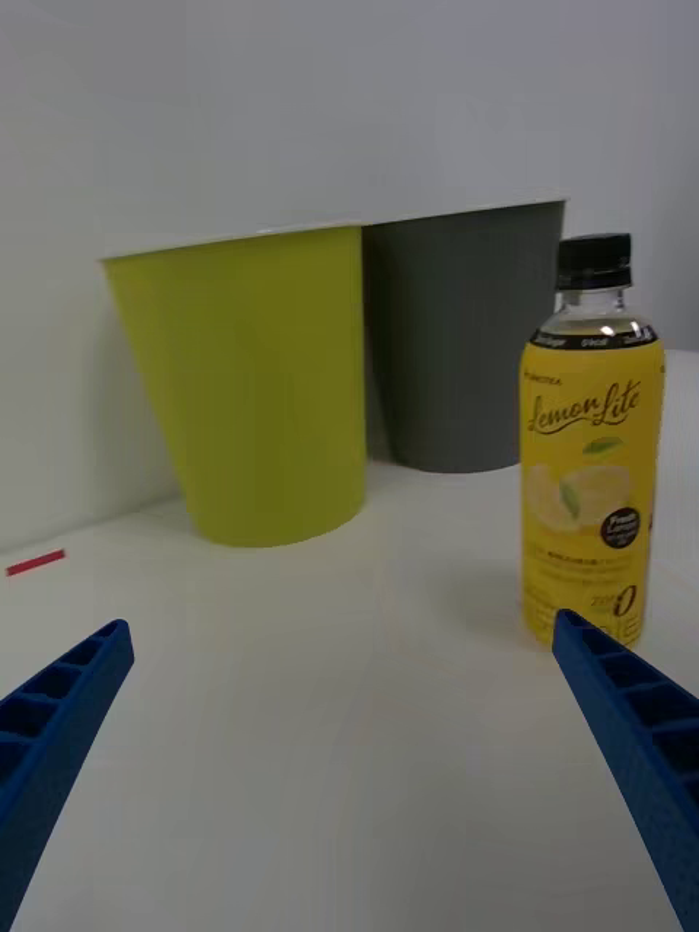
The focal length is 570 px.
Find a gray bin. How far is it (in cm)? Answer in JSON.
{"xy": [463, 341], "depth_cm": 48.4}
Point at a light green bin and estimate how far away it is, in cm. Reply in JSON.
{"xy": [258, 386], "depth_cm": 39.6}
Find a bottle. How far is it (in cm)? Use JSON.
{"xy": [590, 466], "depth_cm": 25.4}
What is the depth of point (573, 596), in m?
0.28
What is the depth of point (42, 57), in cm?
43.0
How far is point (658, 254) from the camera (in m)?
0.86
